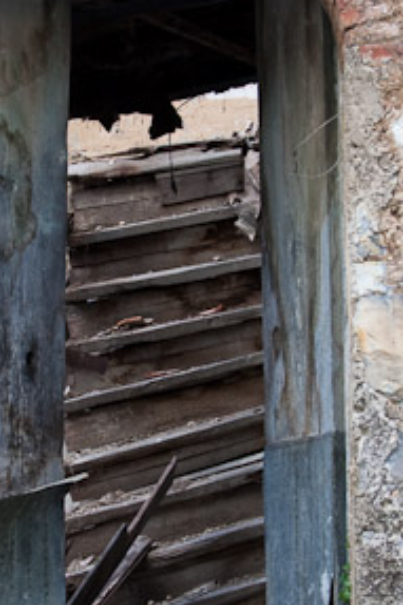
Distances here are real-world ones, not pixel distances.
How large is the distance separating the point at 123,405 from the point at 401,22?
4354 millimetres

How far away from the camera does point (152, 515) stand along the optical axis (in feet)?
25.0

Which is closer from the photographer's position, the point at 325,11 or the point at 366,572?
the point at 366,572

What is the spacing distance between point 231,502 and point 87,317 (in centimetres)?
147

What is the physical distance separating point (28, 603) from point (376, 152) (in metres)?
1.94

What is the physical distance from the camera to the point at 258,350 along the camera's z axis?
831 cm

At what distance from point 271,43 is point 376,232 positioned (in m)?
1.74

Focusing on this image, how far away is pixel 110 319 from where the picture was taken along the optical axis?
8410 millimetres

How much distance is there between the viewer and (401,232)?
4.04m

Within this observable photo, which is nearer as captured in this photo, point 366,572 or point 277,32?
point 366,572

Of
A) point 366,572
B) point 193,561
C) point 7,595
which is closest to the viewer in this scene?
point 366,572

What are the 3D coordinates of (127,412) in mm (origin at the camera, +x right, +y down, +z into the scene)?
(-428, 636, 8101)

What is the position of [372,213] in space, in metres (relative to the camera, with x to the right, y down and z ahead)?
(0.48, -0.25, 4.04)

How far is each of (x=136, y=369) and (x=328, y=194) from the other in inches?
145

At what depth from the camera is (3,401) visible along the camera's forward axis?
4.94 metres

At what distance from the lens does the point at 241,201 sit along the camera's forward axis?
855cm

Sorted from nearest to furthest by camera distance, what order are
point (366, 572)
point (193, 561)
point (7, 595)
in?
point (366, 572) → point (7, 595) → point (193, 561)

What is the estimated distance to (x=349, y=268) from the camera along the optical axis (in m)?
4.05

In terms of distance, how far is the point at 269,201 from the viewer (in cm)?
548

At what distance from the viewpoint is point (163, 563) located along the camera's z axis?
7.38 meters

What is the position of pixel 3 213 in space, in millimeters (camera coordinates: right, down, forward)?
(-718, -321, 5064)

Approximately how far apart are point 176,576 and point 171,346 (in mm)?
1476

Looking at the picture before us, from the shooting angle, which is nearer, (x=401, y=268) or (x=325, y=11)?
(x=401, y=268)
